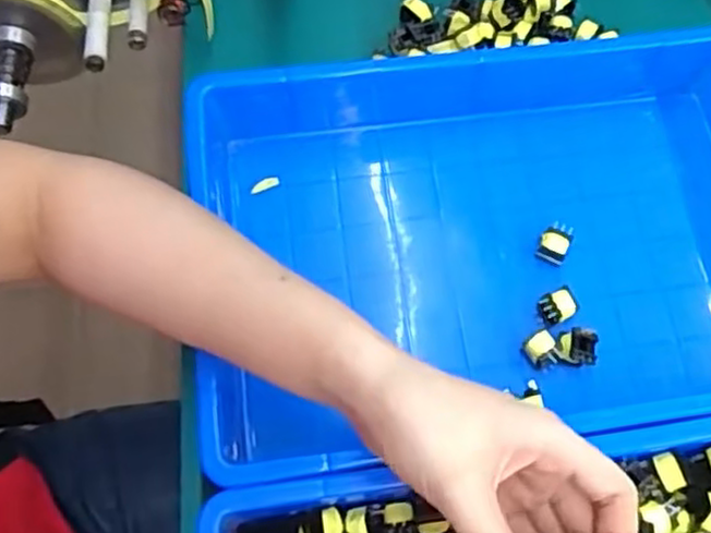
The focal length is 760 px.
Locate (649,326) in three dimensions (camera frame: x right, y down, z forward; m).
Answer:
(0.187, 0.038, 0.473)

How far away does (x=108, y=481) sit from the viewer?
0.57 m

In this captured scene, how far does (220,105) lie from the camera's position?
51.7cm

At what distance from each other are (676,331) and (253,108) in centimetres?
31.4

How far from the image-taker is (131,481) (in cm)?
56.9

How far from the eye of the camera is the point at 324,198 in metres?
0.51

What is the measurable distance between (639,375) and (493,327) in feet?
0.31

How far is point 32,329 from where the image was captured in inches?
54.88

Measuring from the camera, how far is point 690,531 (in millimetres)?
391

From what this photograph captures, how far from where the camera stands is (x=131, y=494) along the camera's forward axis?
0.57 meters

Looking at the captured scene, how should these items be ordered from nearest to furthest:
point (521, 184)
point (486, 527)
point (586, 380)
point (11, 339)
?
1. point (486, 527)
2. point (586, 380)
3. point (521, 184)
4. point (11, 339)

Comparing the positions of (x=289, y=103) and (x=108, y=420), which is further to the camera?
(x=108, y=420)

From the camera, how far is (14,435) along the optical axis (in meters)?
0.60

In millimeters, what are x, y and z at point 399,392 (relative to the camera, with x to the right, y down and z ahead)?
(19, 52, 317)

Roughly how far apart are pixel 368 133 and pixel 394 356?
0.761 feet

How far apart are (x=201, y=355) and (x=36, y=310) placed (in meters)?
1.09

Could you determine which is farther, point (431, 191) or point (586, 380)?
point (431, 191)

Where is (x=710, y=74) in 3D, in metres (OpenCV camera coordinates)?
(0.246, -0.133, 0.503)

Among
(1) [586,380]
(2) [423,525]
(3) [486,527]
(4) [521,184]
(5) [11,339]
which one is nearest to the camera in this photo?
(3) [486,527]

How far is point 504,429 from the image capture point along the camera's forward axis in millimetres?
309

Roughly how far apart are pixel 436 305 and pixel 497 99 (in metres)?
0.15

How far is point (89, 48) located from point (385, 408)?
344 mm

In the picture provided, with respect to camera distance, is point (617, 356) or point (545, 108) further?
point (545, 108)
